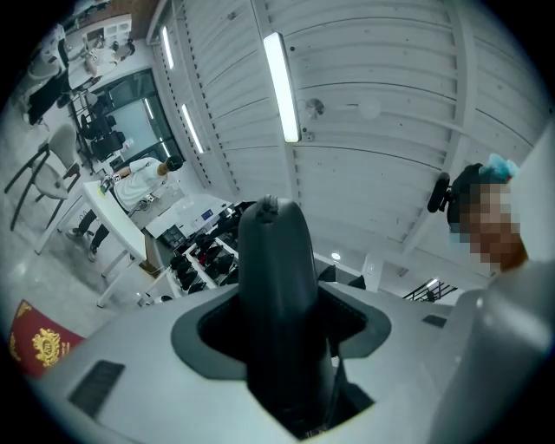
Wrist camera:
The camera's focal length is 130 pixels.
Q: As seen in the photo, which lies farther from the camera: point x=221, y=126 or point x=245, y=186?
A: The more distant is point x=245, y=186.
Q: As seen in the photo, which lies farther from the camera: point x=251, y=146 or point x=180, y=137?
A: The more distant is point x=180, y=137.
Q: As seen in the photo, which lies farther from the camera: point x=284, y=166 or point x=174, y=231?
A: The more distant is point x=174, y=231.
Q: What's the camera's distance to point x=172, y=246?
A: Depth: 3.74 m.
